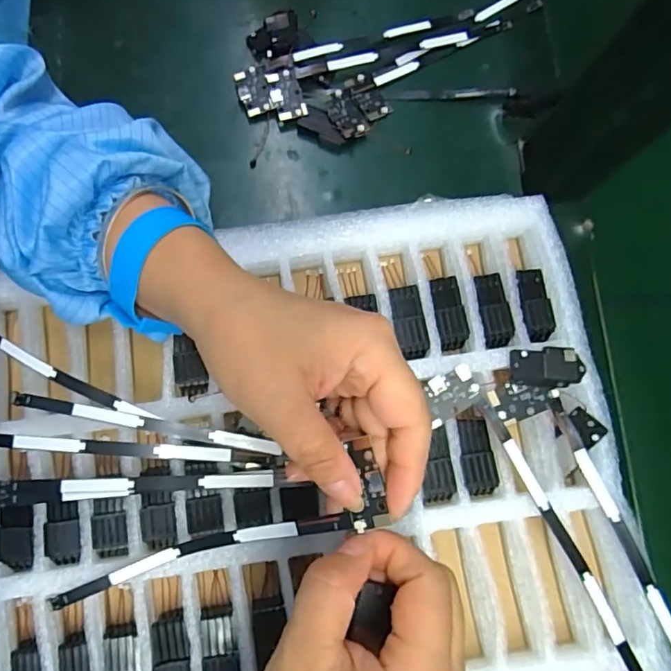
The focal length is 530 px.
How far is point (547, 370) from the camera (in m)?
0.283
